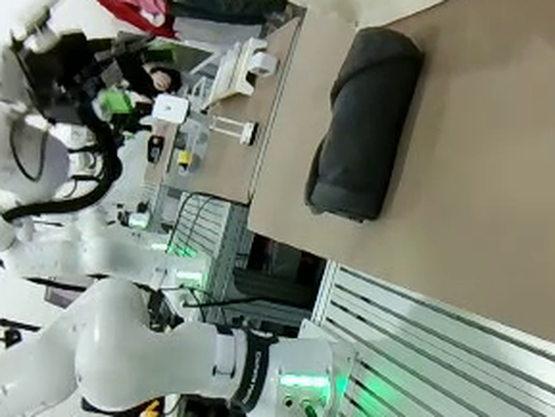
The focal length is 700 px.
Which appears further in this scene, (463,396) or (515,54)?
(463,396)

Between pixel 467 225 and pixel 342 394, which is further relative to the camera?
pixel 342 394

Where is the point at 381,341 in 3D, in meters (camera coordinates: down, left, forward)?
(0.186, -0.144, 0.966)

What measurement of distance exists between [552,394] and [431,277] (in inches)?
6.69

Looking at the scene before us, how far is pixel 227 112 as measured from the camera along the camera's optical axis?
2.50 meters

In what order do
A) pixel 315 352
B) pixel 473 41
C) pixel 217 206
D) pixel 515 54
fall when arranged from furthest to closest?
pixel 217 206
pixel 315 352
pixel 473 41
pixel 515 54

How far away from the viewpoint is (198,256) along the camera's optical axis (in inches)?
86.99

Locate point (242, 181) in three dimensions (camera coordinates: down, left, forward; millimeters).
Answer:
(-80, 104, 2078)

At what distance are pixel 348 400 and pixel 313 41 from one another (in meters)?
0.61

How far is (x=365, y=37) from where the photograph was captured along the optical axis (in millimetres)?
758

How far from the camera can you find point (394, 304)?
0.96 m

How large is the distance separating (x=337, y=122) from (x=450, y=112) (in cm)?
13.3

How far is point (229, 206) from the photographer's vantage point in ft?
6.99

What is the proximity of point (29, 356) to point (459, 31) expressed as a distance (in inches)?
27.30

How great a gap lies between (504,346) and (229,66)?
191.3cm

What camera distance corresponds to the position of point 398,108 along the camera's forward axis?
727mm

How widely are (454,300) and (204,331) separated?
539mm

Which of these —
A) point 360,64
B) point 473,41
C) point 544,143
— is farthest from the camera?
point 360,64

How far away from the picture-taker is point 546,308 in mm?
460

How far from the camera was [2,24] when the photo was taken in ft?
13.19

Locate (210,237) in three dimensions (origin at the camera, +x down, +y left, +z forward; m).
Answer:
(0.090, 0.218, 2.253)

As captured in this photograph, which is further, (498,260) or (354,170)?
(354,170)

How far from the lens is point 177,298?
2.10 m
